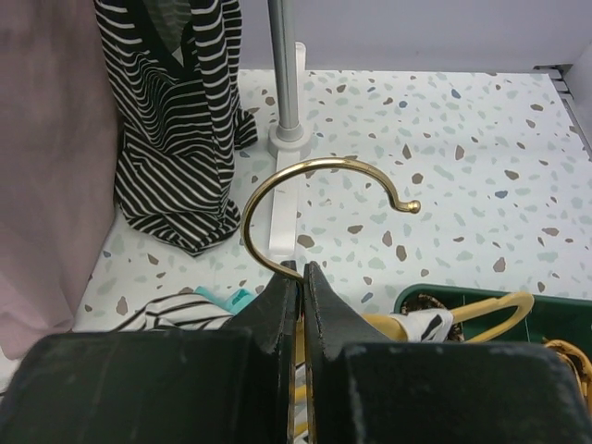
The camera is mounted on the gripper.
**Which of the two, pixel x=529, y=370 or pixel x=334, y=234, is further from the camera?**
pixel x=334, y=234

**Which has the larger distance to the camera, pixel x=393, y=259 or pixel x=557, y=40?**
pixel x=557, y=40

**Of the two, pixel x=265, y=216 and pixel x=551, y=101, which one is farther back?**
pixel x=551, y=101

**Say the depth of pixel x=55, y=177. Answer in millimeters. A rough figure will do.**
354

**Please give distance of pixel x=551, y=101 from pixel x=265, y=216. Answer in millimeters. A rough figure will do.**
481

